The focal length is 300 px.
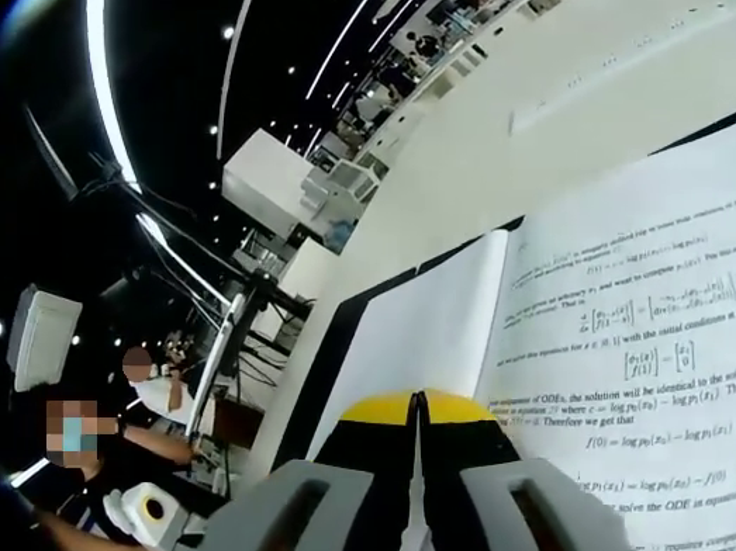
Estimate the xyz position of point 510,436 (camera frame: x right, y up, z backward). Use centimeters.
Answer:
(4.3, -5.3, -7.7)

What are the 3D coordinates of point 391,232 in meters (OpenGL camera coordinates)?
(0.030, 0.054, -0.372)

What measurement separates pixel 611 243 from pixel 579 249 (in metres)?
0.01

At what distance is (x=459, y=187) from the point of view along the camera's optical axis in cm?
26.4

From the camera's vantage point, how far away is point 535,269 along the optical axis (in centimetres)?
10.7

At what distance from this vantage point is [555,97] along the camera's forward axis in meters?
0.19

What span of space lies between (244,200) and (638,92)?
492.5 cm

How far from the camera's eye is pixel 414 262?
0.845 ft

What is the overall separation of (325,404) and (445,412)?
0.19m

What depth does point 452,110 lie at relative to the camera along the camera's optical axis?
0.52 metres

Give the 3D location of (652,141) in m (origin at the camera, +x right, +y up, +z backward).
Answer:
(0.133, 0.064, -0.081)

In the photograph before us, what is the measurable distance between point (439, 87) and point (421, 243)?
274.0cm

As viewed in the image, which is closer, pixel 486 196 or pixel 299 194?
pixel 486 196

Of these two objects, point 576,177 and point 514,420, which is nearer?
point 514,420

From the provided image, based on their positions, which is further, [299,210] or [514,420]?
[299,210]

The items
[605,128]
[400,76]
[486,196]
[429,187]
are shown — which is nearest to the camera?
[605,128]

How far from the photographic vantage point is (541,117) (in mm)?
193

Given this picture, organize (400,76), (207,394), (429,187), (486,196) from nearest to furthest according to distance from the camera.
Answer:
(486,196), (429,187), (207,394), (400,76)

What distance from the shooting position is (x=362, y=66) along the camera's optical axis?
4428 millimetres

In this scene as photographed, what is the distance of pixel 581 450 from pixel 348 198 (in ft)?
11.55

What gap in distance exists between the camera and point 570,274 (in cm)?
8.8

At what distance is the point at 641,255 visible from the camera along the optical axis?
6.4 centimetres

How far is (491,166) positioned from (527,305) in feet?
0.56
